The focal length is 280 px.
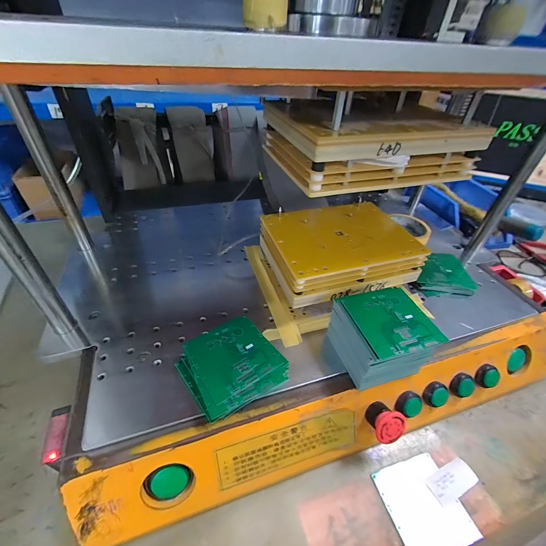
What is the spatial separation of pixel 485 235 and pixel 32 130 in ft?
2.41

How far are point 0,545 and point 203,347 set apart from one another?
0.26 metres

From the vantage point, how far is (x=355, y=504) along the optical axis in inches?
12.21

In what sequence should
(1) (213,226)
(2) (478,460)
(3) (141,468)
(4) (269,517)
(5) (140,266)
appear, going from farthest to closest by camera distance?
(1) (213,226) → (5) (140,266) → (2) (478,460) → (4) (269,517) → (3) (141,468)

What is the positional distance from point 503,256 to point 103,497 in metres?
0.85

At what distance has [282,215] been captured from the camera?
430 mm

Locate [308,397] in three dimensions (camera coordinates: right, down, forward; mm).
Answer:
(39, 137, 312)

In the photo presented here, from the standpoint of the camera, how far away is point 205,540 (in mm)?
281

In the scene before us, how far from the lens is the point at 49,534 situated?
0.912 ft

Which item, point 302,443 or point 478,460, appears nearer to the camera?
point 302,443

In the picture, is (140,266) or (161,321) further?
(140,266)

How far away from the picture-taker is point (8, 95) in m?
0.33

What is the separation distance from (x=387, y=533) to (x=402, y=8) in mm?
803

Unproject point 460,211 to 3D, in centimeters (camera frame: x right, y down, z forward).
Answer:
(40.9, -13.4, 61.6)

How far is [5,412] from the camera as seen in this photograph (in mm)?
360

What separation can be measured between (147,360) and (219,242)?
0.24 meters

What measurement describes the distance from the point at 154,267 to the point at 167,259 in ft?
0.08

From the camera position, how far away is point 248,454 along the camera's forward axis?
0.972 ft

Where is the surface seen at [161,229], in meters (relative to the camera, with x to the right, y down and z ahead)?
(-0.214, -0.083, 0.544)

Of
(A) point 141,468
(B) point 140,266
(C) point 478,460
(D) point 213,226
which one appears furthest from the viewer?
(D) point 213,226

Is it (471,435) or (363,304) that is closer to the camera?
(363,304)

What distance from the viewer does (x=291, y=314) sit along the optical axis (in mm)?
393

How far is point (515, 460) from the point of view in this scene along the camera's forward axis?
0.35 m
